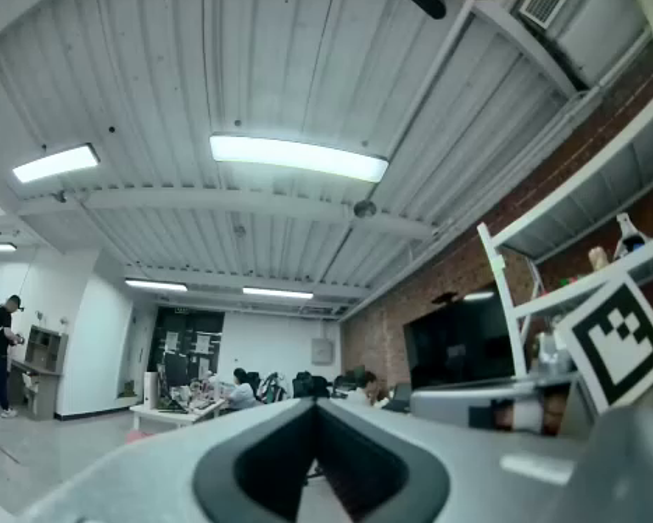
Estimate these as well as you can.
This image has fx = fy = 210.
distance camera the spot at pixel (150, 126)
1.310 m
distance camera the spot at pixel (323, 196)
2.278 m
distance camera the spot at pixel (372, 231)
2.793 m
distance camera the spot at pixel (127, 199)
1.699 m
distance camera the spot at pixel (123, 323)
2.785 m
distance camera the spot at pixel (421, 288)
2.707 m
